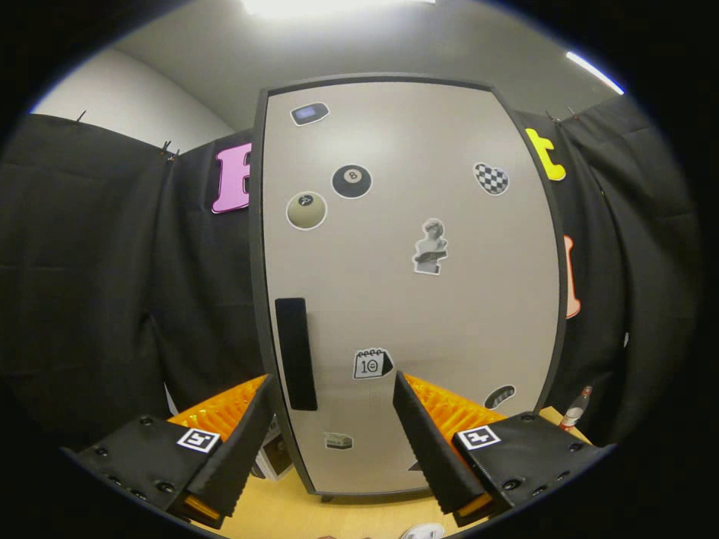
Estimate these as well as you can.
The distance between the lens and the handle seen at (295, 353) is nine inches.
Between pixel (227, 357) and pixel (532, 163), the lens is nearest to pixel (532, 163).
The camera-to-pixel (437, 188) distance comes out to ten inches.
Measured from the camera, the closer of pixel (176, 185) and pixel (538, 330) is pixel (538, 330).
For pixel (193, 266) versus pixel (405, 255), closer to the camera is pixel (405, 255).
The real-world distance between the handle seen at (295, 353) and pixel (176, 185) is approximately forty-two inches.
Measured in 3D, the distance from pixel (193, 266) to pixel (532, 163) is thirty-nine inches.
